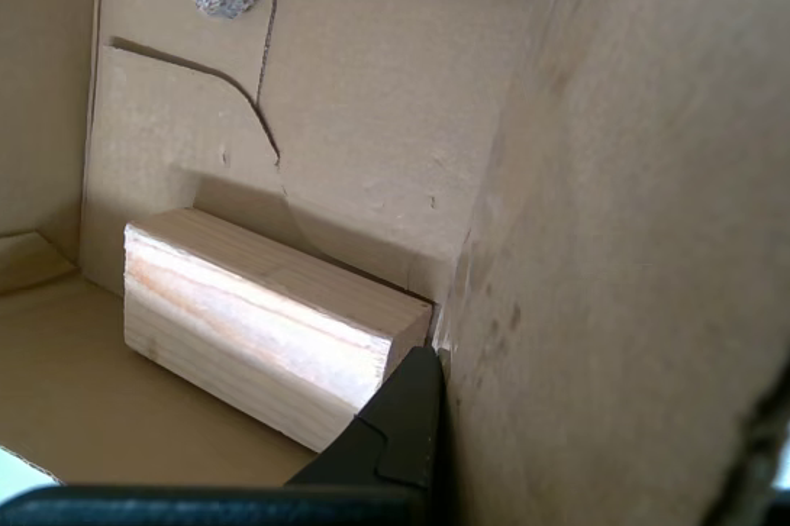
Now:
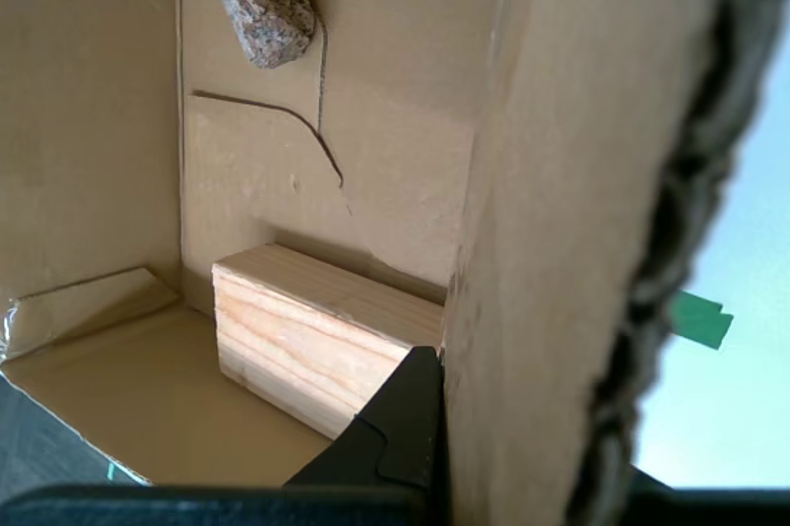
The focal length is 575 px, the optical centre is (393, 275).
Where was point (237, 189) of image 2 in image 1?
[155, 155]
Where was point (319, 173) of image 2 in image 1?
[252, 148]
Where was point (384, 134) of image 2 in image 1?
[329, 114]
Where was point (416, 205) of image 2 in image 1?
[355, 191]
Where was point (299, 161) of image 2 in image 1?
[231, 133]
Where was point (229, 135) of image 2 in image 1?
[152, 95]
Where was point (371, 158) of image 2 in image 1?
[312, 138]
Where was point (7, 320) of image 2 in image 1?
out of view
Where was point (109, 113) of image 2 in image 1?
[10, 52]
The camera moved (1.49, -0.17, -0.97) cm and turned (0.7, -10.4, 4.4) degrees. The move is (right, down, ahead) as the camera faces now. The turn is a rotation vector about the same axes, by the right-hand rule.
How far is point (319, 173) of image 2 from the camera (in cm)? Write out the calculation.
In image 1: (252, 148)
Lens distortion: small
Without the rotation = (252, 148) rotated by (-0.7, 10.4, -4.4) degrees = (350, 166)
Disparity in x = 350 − 319 = 31 px
Pixels from centre = 350 − 393 = -43 px
Depth = (focal length × move right − pixels from centre × move ahead) ÷ disparity = (575 × 1.49 − (-43) × (-0.97)) ÷ 31 = (856.75 − 41.71) ÷ 31 = 815.04 ÷ 31 = 26.3 cm
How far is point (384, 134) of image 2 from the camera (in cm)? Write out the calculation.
In image 1: (329, 114)
Lens distortion: small
Without the rotation = (329, 114) rotated by (-0.7, 10.4, -4.4) degrees = (422, 124)
Disparity in x = 422 − 384 = 38 px
Pixels from centre = 422 − 393 = 29 px
Depth = (focal length × move right − pixels from centre × move ahead) ÷ disparity = (575 × 1.49 − 29 × (-0.97)) ÷ 38 = (856.75 − (-28.13)) ÷ 38 = 884.88 ÷ 38 = 23.3 cm
